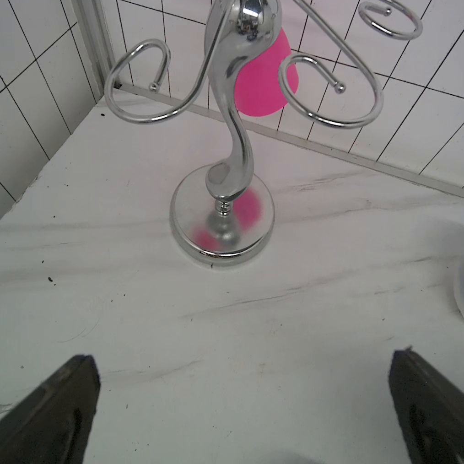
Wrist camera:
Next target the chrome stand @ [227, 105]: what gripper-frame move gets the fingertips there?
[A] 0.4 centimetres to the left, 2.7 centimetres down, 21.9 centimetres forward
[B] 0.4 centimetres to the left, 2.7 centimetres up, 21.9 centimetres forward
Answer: [B]
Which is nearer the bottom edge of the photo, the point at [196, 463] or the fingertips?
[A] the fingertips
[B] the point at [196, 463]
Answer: [B]
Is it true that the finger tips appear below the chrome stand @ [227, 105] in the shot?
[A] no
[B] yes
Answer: [B]
